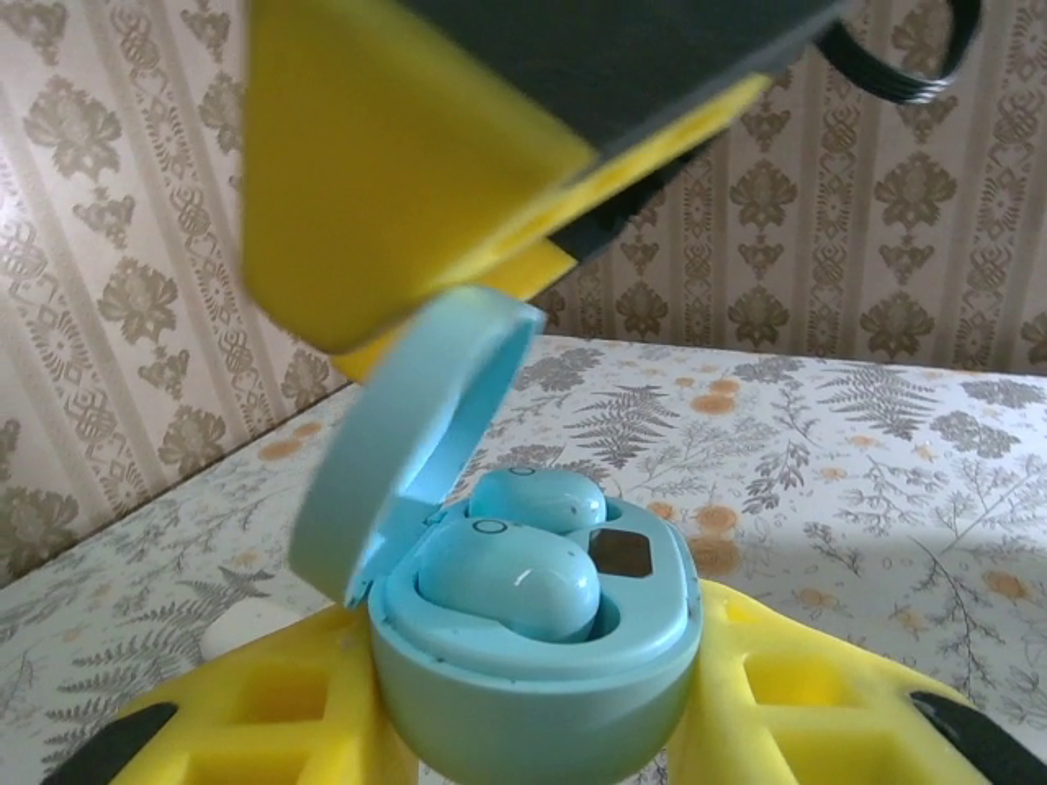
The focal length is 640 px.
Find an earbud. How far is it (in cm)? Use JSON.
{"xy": [525, 579], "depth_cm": 6.7}
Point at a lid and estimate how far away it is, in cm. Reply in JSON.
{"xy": [404, 442], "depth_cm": 5.6}
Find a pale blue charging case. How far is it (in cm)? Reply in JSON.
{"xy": [493, 704], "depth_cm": 5.9}
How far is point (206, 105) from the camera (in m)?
0.566
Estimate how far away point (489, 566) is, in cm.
6.9
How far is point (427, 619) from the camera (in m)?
0.065
